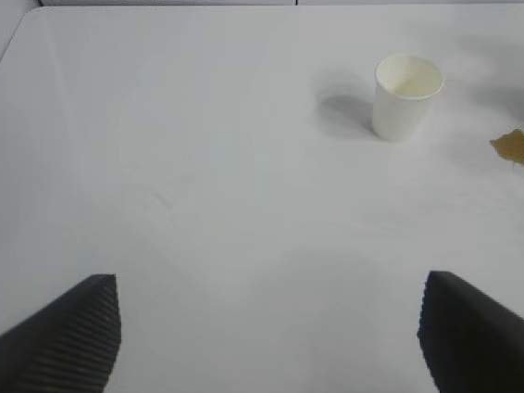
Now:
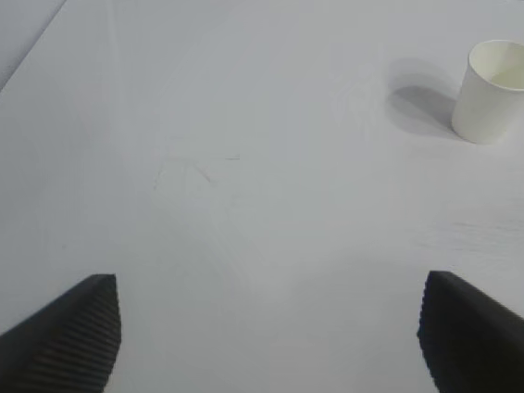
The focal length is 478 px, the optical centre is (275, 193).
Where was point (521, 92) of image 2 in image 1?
[422, 99]
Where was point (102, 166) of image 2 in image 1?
[62, 203]
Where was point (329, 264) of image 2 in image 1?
[276, 266]
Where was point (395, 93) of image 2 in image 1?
[322, 102]
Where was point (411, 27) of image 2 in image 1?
[331, 38]
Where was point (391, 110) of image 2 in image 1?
[319, 120]
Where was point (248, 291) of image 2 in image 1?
[209, 299]
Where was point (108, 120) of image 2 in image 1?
[62, 157]
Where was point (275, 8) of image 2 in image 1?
[206, 32]
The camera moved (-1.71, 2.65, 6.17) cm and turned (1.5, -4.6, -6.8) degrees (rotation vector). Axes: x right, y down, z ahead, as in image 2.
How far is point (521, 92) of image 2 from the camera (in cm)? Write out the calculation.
Same point in image 1: (422, 99)
Lens distortion: small
With the camera's turn undone = (422, 99) rotated by (-1.5, 4.6, 6.8) degrees = (474, 130)
Shift in x = 474 - 521 = -47 px
Pixels from centre = 474 - 275 = 199 px
Depth = (focal length * move right - pixels from centre * move ahead) / shift = (478 * (-1.71) - 199 * 6.17) / (-47) = (-817.38 - 1227.83) / (-47) = -2045.21 / (-47) = 43.5 cm
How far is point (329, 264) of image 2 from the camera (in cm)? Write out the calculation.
Same point in image 1: (276, 266)
Lens distortion: small
With the camera's turn undone = (276, 266) rotated by (-1.5, 4.6, 6.8) degrees = (305, 281)
Shift in x = 305 - 329 = -24 px
Pixels from centre = 305 - 275 = 30 px
Depth = (focal length * move right - pixels from centre * move ahead) / shift = (478 * (-1.71) - 30 * 6.17) / (-24) = (-817.38 - 185.1) / (-24) = -1002.48 / (-24) = 41.8 cm
